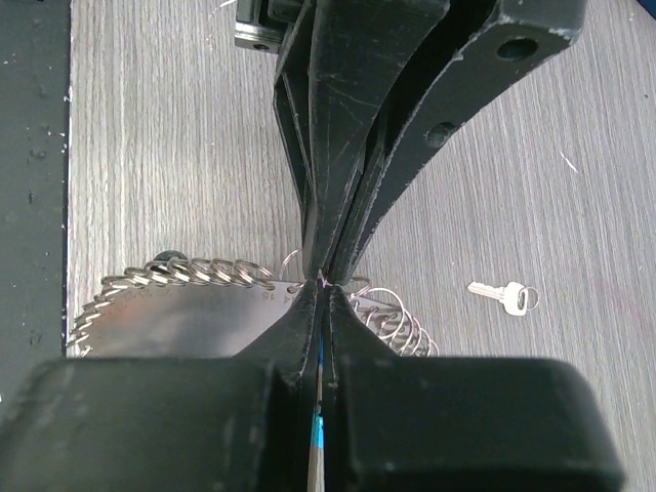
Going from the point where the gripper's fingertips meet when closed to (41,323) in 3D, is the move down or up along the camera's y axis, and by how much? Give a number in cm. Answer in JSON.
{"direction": "down", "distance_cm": 2.5}

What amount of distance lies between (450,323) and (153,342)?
194mm

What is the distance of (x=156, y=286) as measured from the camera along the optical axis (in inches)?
7.41

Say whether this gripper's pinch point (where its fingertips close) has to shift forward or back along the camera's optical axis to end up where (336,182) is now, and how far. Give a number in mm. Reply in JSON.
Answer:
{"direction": "back", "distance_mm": 24}

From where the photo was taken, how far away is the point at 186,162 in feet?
0.825

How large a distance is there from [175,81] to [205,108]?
2.5cm

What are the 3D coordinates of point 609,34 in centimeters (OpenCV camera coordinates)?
(25.9, -19.5, 36.8)

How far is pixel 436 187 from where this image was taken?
0.297 meters

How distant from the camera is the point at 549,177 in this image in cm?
32.7

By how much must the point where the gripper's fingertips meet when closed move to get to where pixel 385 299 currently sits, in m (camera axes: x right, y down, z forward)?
(0.041, 0.019, 0.126)

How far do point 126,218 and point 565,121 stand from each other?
350 mm

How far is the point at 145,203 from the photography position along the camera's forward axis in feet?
0.793

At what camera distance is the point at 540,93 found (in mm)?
337

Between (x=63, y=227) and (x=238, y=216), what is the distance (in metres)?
0.099

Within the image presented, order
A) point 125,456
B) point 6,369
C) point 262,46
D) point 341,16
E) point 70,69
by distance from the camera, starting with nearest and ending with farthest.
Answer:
point 125,456
point 341,16
point 262,46
point 6,369
point 70,69

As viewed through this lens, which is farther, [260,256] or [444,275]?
[444,275]

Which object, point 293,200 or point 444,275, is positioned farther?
point 444,275

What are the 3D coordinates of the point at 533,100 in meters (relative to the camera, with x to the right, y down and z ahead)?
(0.171, -0.121, 0.334)

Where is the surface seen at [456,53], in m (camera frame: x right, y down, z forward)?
(0.027, -0.041, 0.085)

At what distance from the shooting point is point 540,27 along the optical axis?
77 millimetres

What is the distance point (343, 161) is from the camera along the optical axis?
0.393 feet

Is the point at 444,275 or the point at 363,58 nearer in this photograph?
the point at 363,58

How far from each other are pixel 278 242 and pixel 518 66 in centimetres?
19.2

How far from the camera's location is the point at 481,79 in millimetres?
92

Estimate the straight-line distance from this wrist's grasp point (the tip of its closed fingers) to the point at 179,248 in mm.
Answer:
130

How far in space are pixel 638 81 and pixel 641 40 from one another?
0.044 m

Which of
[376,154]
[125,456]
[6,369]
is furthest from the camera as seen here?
[6,369]
